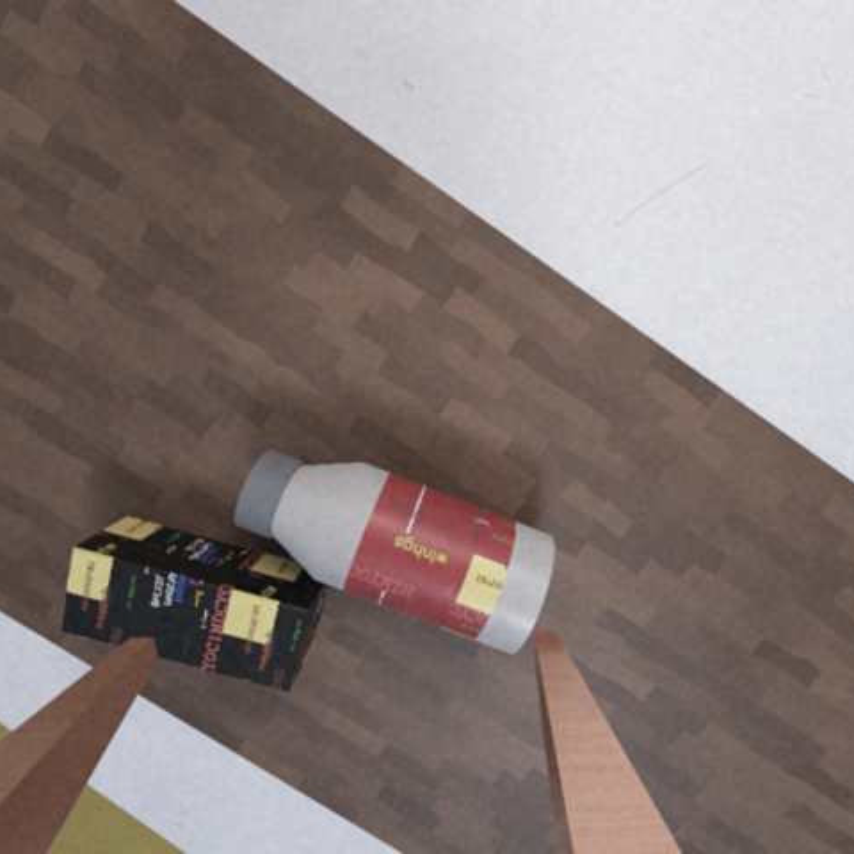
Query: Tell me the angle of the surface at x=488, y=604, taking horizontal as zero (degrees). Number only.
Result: 1
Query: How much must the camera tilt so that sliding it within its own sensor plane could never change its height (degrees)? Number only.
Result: 12
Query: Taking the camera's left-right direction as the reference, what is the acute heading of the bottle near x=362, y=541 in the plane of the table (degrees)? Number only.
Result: 21
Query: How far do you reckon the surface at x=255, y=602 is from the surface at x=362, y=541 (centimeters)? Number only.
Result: 5
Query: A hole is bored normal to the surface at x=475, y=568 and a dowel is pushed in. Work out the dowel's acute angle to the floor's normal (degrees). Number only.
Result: 25
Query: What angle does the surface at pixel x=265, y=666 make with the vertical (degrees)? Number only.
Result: 90
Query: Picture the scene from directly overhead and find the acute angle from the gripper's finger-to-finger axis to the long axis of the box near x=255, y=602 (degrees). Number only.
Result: 17
